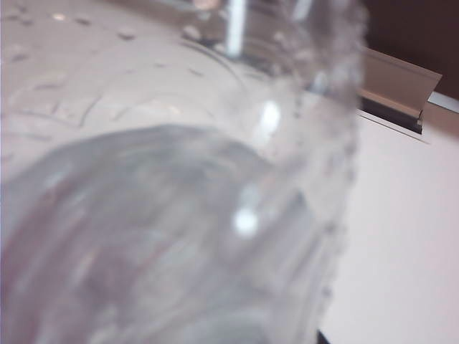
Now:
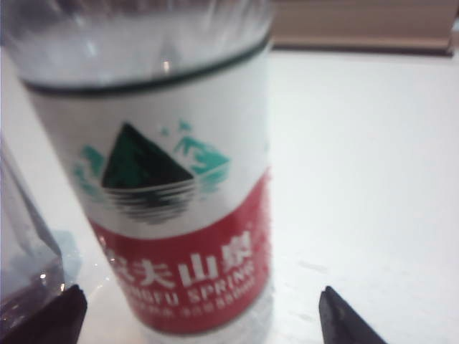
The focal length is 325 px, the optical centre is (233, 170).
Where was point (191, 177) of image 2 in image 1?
moved
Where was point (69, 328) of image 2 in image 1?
on the gripper
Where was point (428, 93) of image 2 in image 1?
[394, 168]
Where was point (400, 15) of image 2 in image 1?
[388, 69]
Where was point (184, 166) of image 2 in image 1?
moved
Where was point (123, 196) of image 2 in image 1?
moved
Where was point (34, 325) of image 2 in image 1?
on the gripper
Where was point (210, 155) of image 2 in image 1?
moved
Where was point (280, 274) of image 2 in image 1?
out of view
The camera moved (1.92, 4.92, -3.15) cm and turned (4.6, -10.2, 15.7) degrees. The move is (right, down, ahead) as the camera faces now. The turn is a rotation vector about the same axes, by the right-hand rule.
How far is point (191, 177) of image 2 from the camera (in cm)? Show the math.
In image 1: it moved, so can't triangulate
Depth ≈ 7.7 cm
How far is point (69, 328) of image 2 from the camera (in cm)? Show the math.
In image 1: it moves with the camera, so can't triangulate
Depth ≈ 9.0 cm
